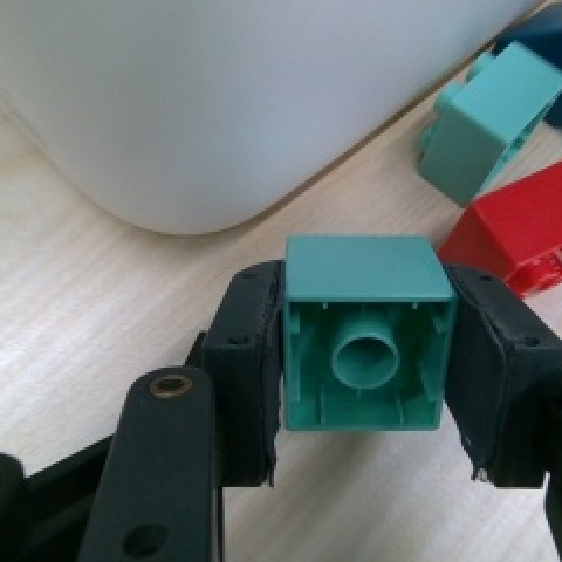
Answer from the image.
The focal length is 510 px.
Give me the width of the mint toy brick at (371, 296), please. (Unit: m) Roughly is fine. Approximately 0.03 metres.
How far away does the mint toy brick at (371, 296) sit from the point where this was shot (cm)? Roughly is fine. Around 8 centimetres.
